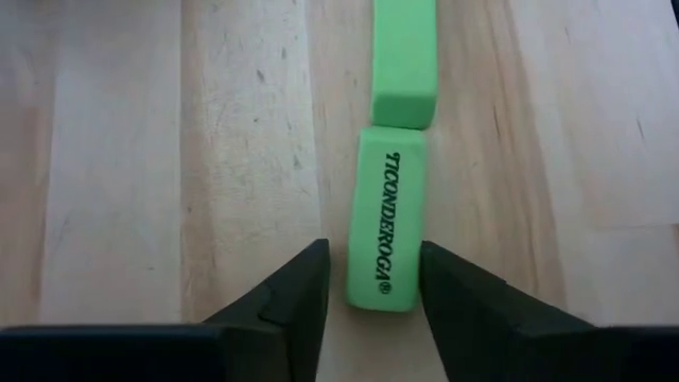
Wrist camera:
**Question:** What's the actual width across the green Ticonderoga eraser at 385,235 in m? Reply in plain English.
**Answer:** Side to side, the width of the green Ticonderoga eraser at 385,235 is about 0.021 m.

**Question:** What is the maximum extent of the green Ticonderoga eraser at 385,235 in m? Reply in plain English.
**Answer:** The length of the green Ticonderoga eraser at 385,235 is about 0.056 m.

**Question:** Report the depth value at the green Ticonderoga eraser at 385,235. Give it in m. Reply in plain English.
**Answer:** By my estimate, the green Ticonderoga eraser at 385,235 is 0.103 m from the camera.

